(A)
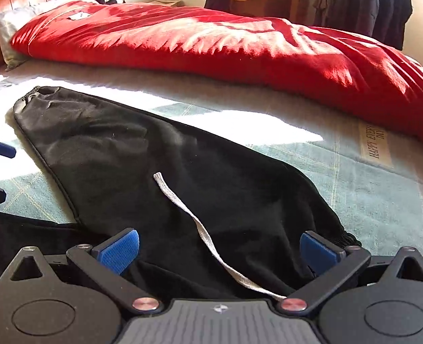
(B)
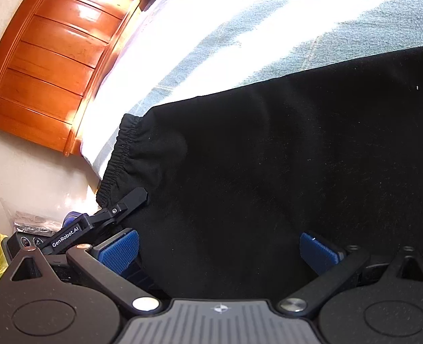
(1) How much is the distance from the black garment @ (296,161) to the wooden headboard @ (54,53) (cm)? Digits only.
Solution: 107.4
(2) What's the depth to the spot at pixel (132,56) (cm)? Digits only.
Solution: 68.7
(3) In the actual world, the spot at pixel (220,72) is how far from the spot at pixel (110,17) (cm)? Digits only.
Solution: 93.1
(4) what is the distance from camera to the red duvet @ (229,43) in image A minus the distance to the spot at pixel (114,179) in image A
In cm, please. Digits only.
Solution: 19.5
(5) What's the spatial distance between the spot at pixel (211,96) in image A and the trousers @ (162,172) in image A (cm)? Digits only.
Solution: 25.3
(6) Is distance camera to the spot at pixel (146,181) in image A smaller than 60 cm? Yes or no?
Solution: yes
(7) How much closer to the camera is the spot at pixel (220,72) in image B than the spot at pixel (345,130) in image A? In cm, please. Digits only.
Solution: 18.8
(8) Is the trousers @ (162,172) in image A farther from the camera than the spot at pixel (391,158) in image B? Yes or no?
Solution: yes
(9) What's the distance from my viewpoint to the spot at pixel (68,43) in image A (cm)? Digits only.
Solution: 72.1
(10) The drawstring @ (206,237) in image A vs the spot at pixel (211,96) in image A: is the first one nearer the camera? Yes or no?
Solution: yes
